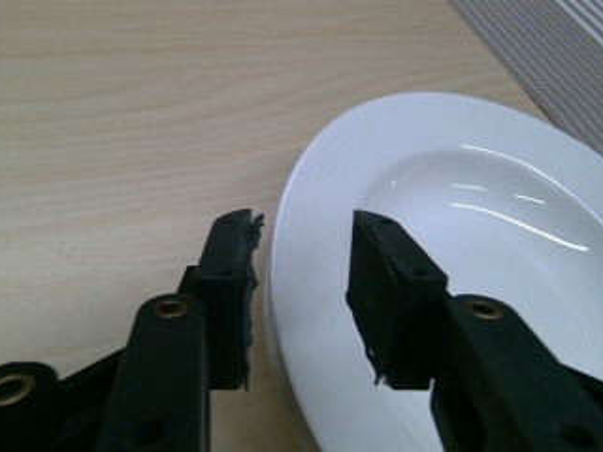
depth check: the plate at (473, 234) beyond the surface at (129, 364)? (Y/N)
Y
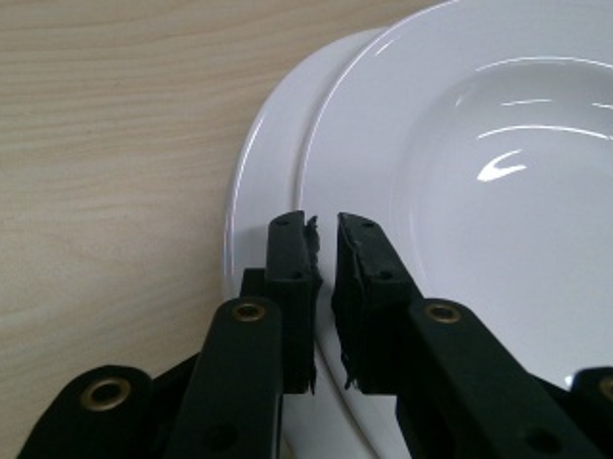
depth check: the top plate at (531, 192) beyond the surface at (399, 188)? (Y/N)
Y
